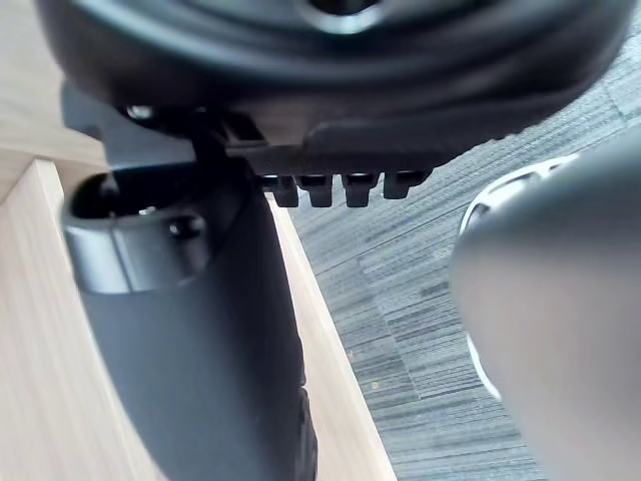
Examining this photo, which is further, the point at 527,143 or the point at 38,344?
the point at 527,143

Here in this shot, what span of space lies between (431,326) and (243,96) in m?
0.620

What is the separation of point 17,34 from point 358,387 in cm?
71.6

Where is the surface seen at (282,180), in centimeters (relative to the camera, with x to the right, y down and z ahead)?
(-1.4, -2.0, 9.8)

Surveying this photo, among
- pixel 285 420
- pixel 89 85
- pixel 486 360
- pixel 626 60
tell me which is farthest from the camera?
pixel 626 60

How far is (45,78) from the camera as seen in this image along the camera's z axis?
0.254 m

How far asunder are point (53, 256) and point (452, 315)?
1.976ft

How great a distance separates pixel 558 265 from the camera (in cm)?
8.5

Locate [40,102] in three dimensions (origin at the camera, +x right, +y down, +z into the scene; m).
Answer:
(-0.260, -0.128, 0.268)

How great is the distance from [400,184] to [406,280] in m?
0.527

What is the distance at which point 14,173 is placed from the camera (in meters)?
0.315

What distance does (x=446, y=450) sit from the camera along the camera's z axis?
1.946ft

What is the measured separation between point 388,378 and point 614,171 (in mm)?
637

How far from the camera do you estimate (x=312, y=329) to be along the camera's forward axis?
0.663 metres

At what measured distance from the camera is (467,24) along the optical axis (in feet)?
0.122

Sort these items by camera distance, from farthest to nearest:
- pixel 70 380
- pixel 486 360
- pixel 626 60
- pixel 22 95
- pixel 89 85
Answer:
pixel 626 60 → pixel 70 380 → pixel 22 95 → pixel 486 360 → pixel 89 85

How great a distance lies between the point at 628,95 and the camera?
45.4cm

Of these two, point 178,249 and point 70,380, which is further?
point 70,380

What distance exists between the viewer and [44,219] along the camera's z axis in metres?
0.324

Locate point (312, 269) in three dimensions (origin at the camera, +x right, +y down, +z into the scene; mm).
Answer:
(-33, 58, 708)

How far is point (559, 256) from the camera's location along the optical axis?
0.278 ft

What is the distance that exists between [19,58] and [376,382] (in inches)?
27.72

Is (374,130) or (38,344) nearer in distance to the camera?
(374,130)
